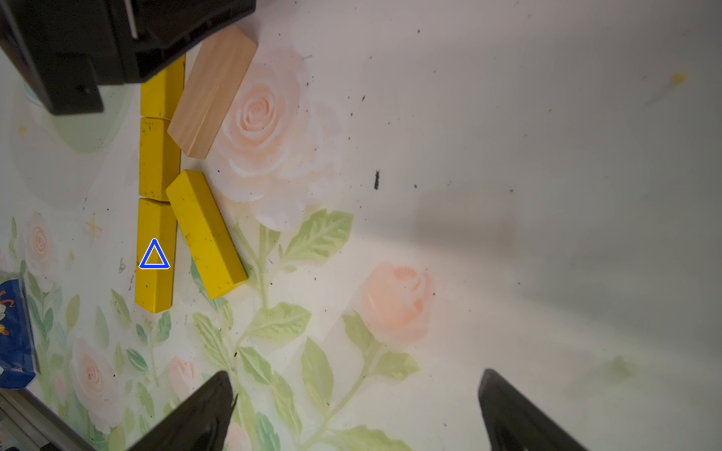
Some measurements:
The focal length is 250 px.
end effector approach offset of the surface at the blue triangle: 12 cm
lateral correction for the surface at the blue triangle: left
